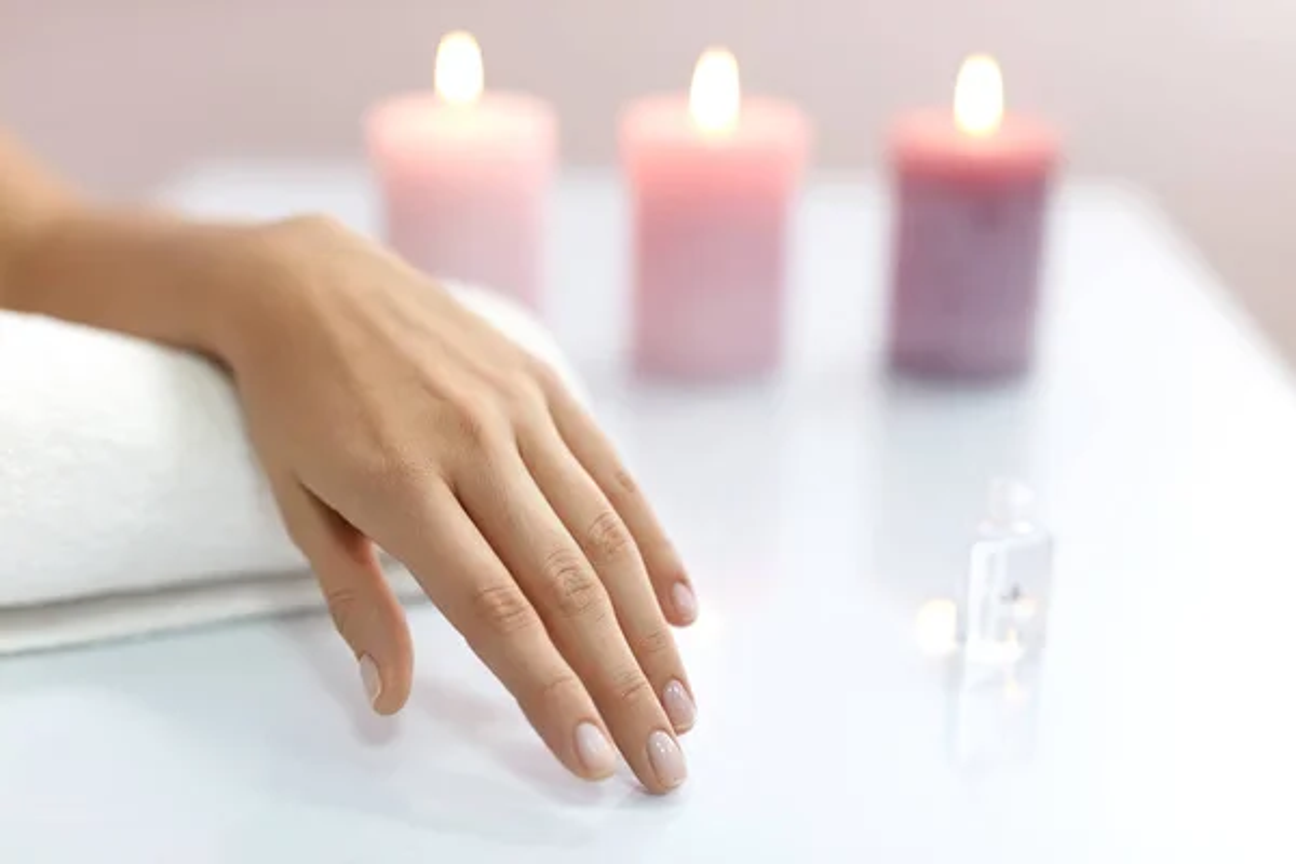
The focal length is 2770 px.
1. Could you tell me how far apart the lit candle seen at x=711, y=223 and the point at x=724, y=659 really are? A rough figure will do.
around 26cm
2. Could you tell me how far apart the point at x=716, y=694 and the nail polish bottle seen at x=1007, y=579 really are? A rough figure will do.
around 10cm
3. Could you tell me how far apart the point at x=96, y=567 and the point at x=867, y=476 really are? A rough figure will do.
around 26cm
4. the depth at the nail polish bottle? A rough figure will do.
around 79cm
5. Give me the range from the camera to the lit candle seen at x=711, y=223. A rough figure will do.
around 99cm
6. What's the range from the camera to the point at x=867, y=476? A rough figure will do.
around 91cm
7. What's the depth to the point at x=716, y=694? A rough figure will do.
around 75cm
8. Give me the range from the camera to the point at x=96, y=567. A rough figure will do.
around 78cm
